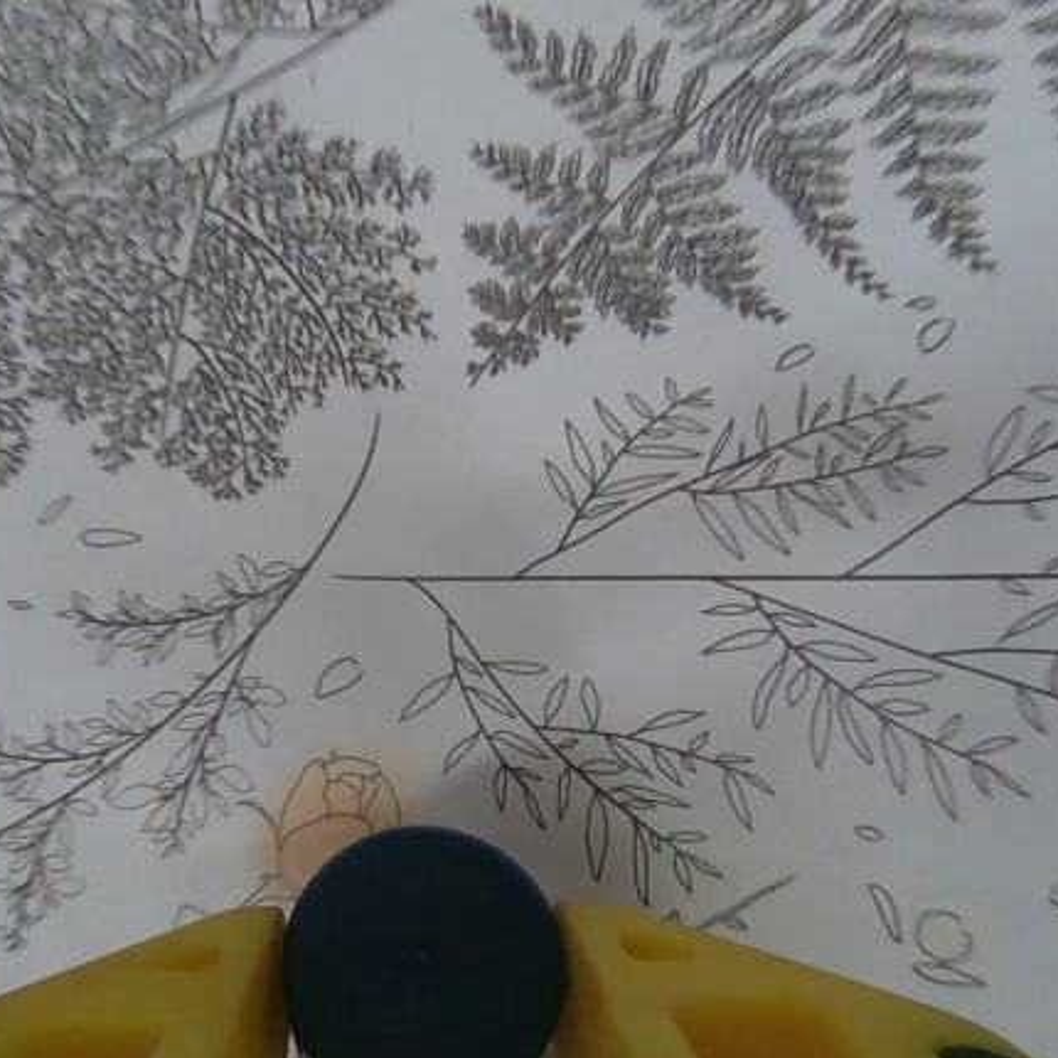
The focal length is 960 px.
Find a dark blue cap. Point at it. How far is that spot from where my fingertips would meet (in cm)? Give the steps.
Where the fingertips would meet: pixel (420, 955), depth ≈ 9.3 cm
Dark blue cap: pixel (424, 985), depth ≈ 8.3 cm
Forward = object depth − fingertip depth = 8.3 − 9.3 = -1.0 cm
Right of the fingertips ≈ 0.0 cm
Down from the fingertips ≈ -0.1 cm
Straight-line distance = √(forward² + right² + down²) = √((-1.0)² + 0.0² + (-0.1)²) = 1.0 cm
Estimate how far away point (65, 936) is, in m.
0.130
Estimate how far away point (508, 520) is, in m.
0.126
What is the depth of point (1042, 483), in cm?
11.5
